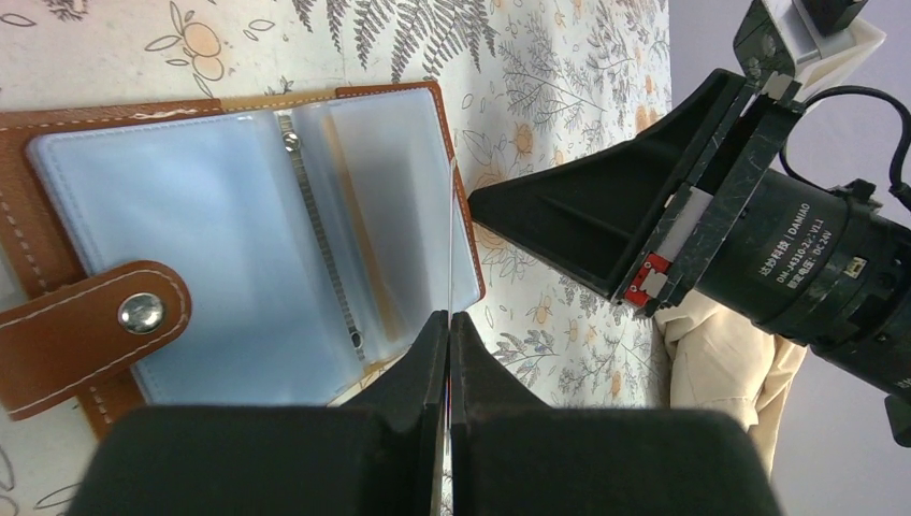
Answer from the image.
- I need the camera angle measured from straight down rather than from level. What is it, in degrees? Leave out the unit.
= 51
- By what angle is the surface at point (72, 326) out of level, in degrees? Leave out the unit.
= 10
